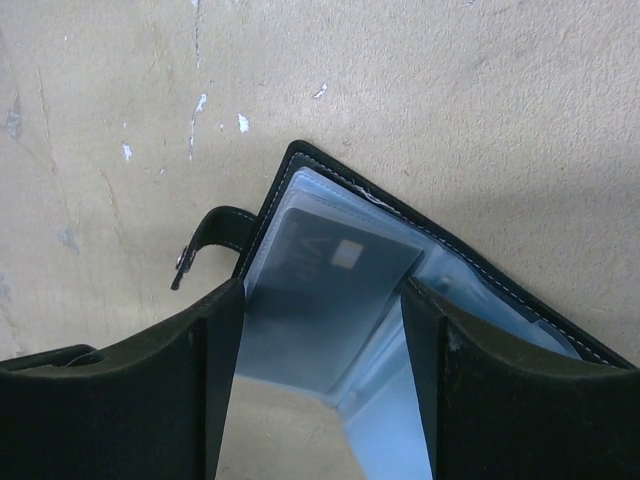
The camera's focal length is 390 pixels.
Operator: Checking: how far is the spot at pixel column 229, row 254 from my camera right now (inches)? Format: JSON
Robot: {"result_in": 7.3}
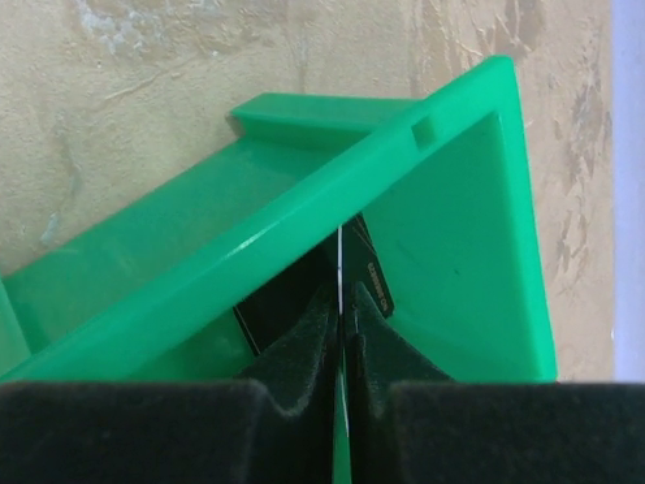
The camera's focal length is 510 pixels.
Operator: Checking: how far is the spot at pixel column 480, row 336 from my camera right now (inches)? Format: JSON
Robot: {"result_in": 7.2}
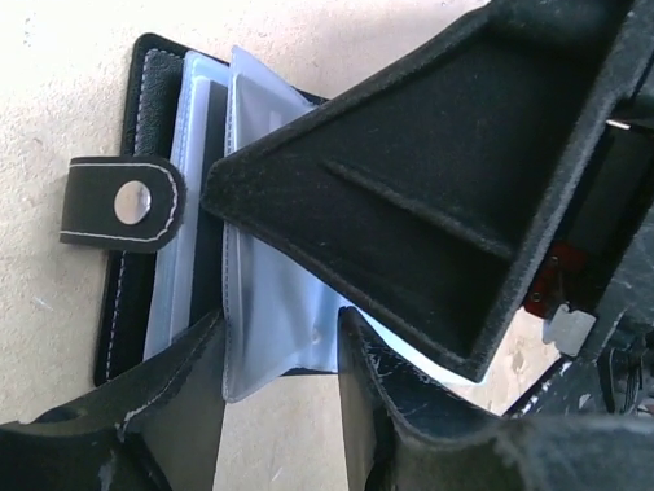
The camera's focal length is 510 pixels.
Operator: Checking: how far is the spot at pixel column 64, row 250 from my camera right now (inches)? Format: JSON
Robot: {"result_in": 5.3}
